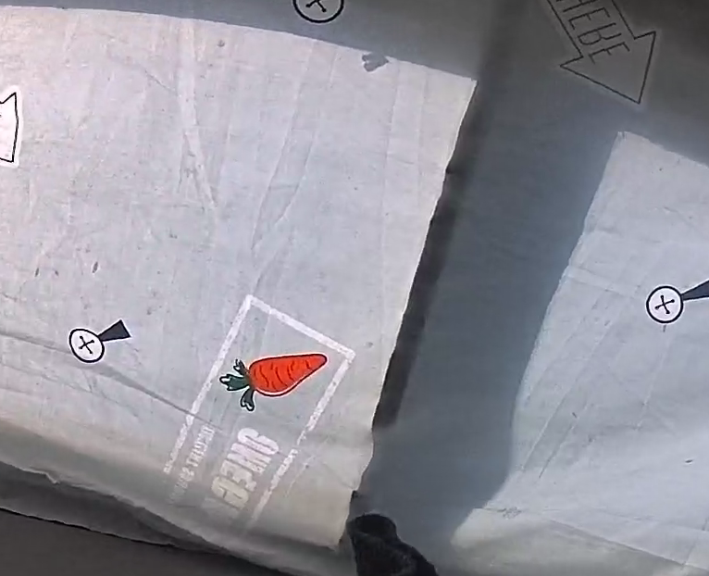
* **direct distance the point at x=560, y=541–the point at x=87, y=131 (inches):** 17.9
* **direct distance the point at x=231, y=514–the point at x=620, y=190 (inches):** 14.2
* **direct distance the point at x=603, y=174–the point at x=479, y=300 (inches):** 4.5
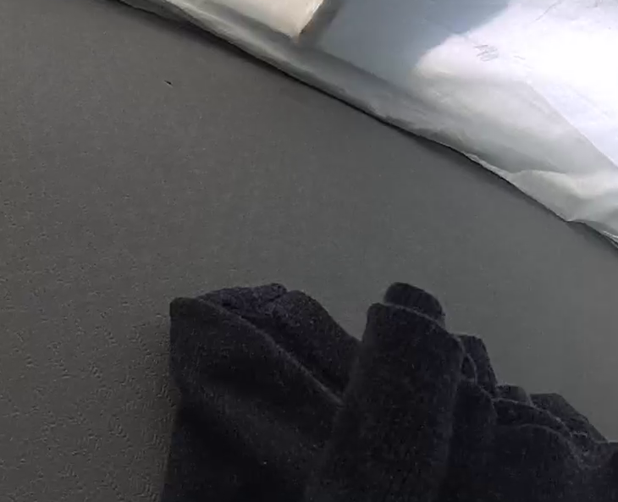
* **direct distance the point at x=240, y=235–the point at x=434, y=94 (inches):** 9.1
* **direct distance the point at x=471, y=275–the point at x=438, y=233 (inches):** 1.3
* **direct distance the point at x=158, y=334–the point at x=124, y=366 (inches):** 0.8
